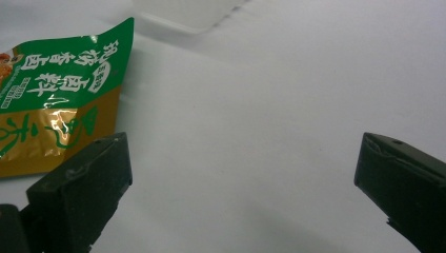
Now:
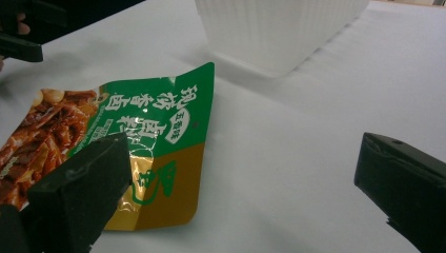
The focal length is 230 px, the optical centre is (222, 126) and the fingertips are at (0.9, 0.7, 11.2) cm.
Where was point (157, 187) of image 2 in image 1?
[80, 131]
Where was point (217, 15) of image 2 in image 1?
out of view
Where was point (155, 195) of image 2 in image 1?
[78, 138]
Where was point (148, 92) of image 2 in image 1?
[69, 50]
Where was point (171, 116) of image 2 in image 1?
[94, 70]
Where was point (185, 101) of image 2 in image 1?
[107, 55]
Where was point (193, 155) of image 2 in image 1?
[111, 97]
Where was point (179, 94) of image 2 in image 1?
[101, 50]
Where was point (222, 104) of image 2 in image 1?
[146, 59]
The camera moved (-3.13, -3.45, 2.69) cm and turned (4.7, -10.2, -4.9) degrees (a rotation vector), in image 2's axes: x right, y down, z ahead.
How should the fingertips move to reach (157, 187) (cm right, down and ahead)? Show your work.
Match in image 1: (80, 131)
Lens distortion: small
With the camera's turn undone = (80, 131) rotated by (-4.7, 10.2, 4.9) degrees = (130, 139)
Parallax in y = 139 − 187 = -48 px
Pixels from centre = 139 − 126 = 13 px
Depth = (focal length × move down − pixels from centre × move ahead) ÷ parallax = (230 × (-3.45) − 13 × 2.69) ÷ (-48) = (-793.5 − 34.97) ÷ (-48) = -828.47 ÷ (-48) = 17.3 cm
Right of the camera = (x − centre x) × depth ÷ focal length = (157 − 222) × 17.3 ÷ 230 = -4.9 cm
Down from the camera = (y − centre y) × depth ÷ focal length = (187 − 126) × 17.3 ÷ 230 = 4.6 cm
Offset = (right, down, depth) − fingertips = (-4.9, 4.6, 17.3) − (0.9, 0.7, 11.2) = (-5.8, 3.9, 6.1) cm
Is that point where the fingertips would close? no
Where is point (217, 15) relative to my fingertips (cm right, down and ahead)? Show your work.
Match in image 1: out of view, so can't triangulate
Depth by eye ≈ 25.3 cm
Right of the camera = (x − centre x) × depth ÷ focal length = (217 − 222) × 25.3 ÷ 230 = -0.6 cm
Down from the camera = (y − centre y) × depth ÷ focal length = (15 − 126) × 25.3 ÷ 230 = -12.2 cm
Offset = (right, down, depth) − fingertips = (-0.6, -12.2, 25.3) − (0.9, 0.7, 11.2) = (-1.5, -12.9, 14.1) cm
Is that point where the fingertips would close? no
